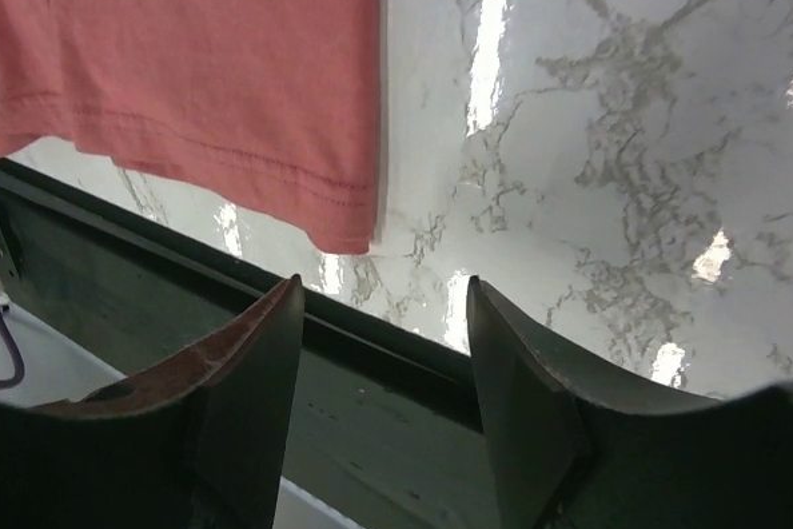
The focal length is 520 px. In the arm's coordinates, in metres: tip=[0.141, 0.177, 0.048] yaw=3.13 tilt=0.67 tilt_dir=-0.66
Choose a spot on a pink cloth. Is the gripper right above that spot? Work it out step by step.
Pink cloth: pixel (188, 36)
Where the gripper would land: (446, 231)
Offset right in the image ≈ -0.103 m
Offset up in the image ≈ 0.058 m
Image right, in the arm's axes = (cos(yaw), sin(yaw)) = (cos(3.13), sin(3.13)) = (-1.000, 0.012)
Image up, in the arm's axes = (-sin(yaw), cos(yaw)) = (-0.012, -1.000)
Move = offset right × image right + offset up × image up = -0.103 × (-1.000, 0.012) + 0.058 × (-0.012, -1.000) = (0.102, -0.059) m
Goal = tip + move = (0.141, 0.177) + (0.102, -0.059) = (0.243, 0.118) m
Distance to move = √(0.102² + (-0.059)²) = 0.118 m
Lined up (within 0.02 m)? 0.118 ≥ 0.02, so no
